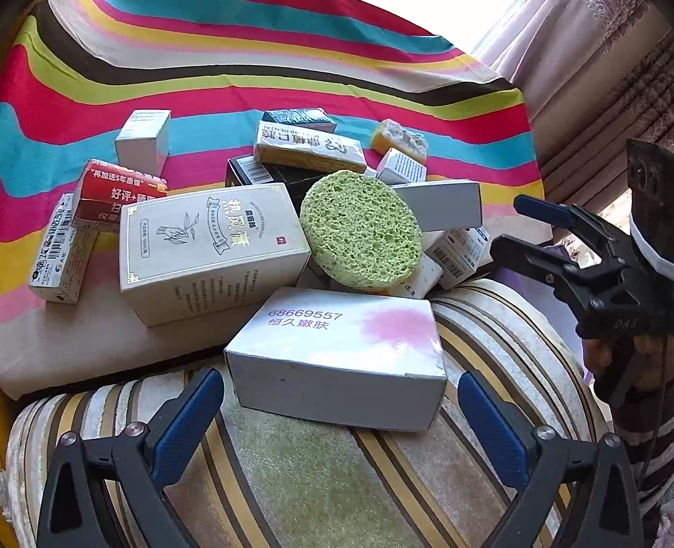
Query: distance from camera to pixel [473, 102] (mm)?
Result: 467 mm
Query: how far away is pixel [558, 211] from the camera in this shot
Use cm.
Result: 17.6 cm
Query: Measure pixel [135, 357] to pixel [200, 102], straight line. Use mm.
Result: 262 mm
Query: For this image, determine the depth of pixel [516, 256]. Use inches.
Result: 5.1 in
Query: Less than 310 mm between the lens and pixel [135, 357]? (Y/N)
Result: Y
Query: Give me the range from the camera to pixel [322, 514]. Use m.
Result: 0.082 m
